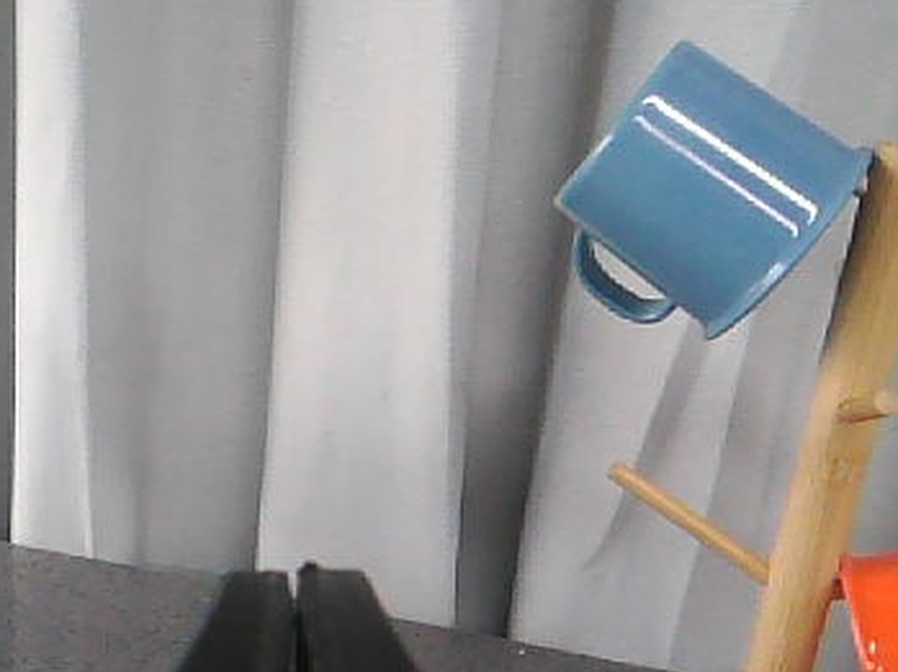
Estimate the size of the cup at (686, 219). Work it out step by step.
Actual span ≈ 8.9 cm
Endpoints: (615, 310), (779, 102)
Span in the image = sqrt((779 - 615)^2 + (310 - 102)^2) = 265 px
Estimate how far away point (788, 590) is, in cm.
42.9
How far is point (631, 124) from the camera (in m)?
0.381
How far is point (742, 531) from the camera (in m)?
0.591
